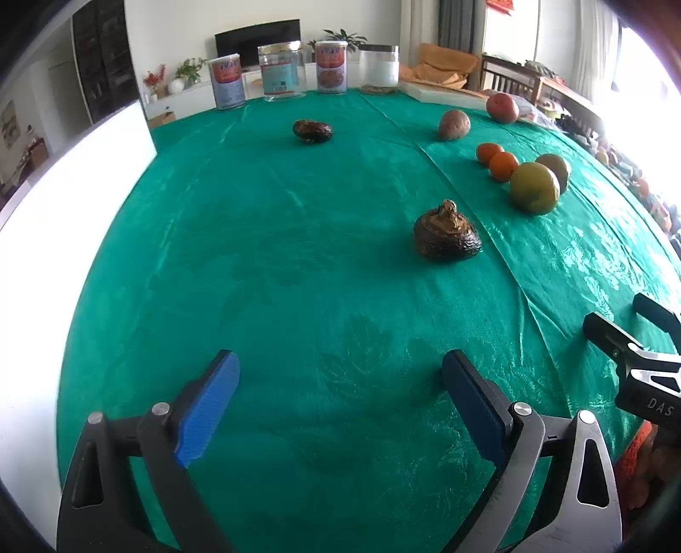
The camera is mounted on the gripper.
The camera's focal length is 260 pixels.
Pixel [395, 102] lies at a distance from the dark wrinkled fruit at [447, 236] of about 404 millimeters.
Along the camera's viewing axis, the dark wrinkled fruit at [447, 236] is 132 millimeters out.
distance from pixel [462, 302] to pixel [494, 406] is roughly 73 millimeters
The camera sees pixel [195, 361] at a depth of 115 millimeters.
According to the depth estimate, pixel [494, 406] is 68 millimeters from the camera.
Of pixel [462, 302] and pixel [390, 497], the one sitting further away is pixel [462, 302].
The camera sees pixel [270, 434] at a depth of 95 millimeters.
